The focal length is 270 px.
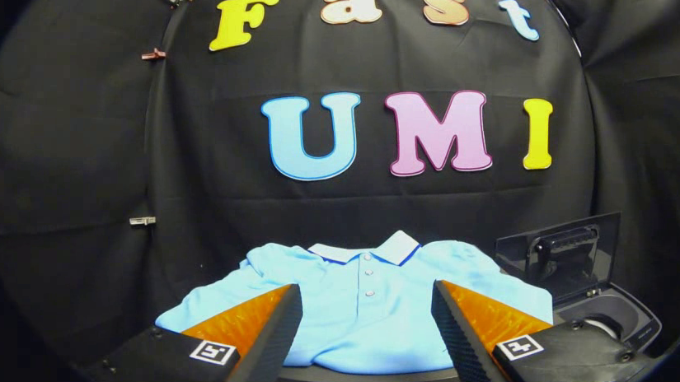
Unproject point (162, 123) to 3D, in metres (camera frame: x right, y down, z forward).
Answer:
(-0.693, -0.270, 0.819)

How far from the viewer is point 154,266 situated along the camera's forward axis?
819 millimetres

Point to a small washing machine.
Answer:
(616,323)

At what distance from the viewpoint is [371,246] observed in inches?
34.43

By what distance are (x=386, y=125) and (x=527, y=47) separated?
2.450ft

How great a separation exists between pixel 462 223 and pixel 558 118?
640 mm

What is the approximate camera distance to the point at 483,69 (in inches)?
29.85

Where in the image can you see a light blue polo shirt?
(364, 305)

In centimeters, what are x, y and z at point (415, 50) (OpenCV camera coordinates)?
(25.1, -55.6, 77.1)

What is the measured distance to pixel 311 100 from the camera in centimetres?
81.6

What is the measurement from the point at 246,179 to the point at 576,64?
1512 mm

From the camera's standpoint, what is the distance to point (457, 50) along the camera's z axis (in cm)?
75.7

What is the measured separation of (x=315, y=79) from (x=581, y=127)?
1115 millimetres

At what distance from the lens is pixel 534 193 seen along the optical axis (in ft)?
2.647

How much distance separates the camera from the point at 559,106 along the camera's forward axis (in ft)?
2.422

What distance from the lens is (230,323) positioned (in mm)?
103
